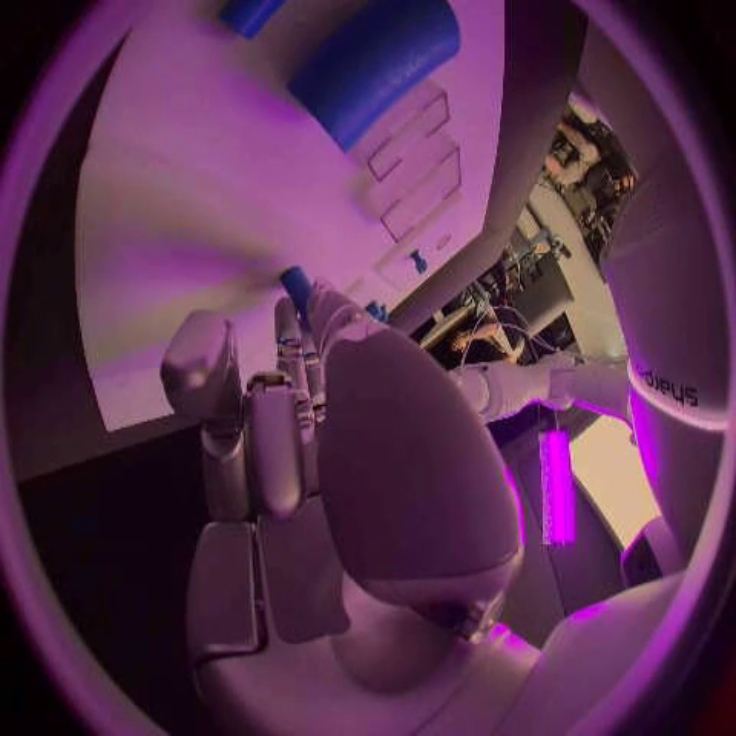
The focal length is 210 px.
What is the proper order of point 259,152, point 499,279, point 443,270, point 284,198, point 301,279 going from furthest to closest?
point 499,279 → point 443,270 → point 301,279 → point 284,198 → point 259,152

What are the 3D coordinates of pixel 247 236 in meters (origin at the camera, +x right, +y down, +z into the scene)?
(-0.063, -0.057, 0.094)

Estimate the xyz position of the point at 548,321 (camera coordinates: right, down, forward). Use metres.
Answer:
(1.365, -0.270, 1.148)

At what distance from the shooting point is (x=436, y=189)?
5.02 inches

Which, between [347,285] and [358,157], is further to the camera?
[347,285]

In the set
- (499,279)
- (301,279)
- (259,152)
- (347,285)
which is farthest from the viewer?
(499,279)

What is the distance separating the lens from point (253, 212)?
0.282ft

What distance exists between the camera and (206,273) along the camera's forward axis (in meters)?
0.092

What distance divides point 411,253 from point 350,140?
0.172m

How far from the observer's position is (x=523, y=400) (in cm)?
40.3

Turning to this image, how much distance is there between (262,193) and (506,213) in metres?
0.412

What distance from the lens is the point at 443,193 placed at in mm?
134

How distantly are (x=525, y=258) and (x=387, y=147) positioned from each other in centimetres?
170.6

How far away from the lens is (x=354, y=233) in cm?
14.8

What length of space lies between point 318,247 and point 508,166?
244 mm

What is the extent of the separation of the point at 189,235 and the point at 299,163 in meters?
0.060

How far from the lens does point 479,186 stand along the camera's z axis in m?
0.175

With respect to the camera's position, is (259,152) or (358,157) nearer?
(259,152)

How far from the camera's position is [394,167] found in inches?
3.96

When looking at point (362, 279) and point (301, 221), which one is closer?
point (301, 221)

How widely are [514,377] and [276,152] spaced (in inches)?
20.72

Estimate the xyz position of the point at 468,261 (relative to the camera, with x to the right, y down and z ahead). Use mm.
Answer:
(239, -191, 410)

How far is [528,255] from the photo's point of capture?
1.157 meters
